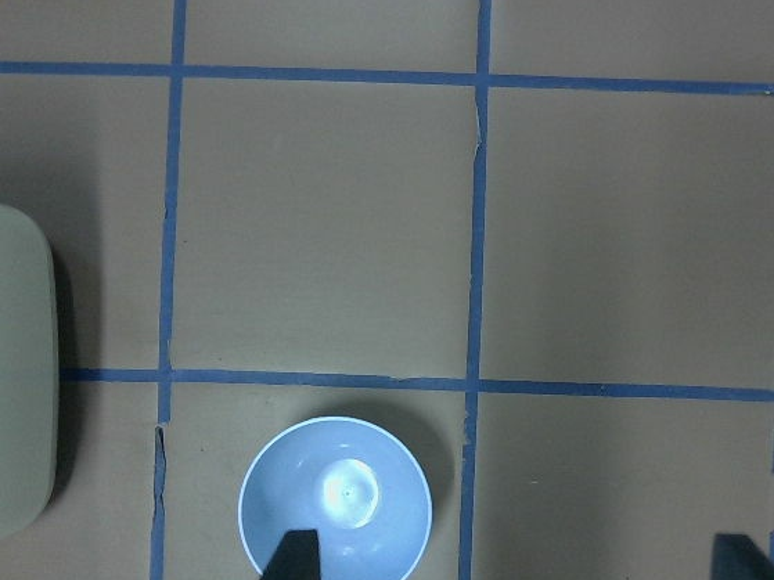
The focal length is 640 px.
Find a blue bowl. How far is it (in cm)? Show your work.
Position in the image: (334, 475)
Edges: (252, 462), (420, 555)
Span in pixels = sqrt((420 - 252)^2 + (555 - 462)^2) = 192 px
Real span ≈ 13.7 cm
Distance = focal length * real span / span in pixels = 640 * 13.7 / 192 = 45.7 cm
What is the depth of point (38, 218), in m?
0.512
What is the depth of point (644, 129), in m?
0.502
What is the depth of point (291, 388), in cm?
50.9
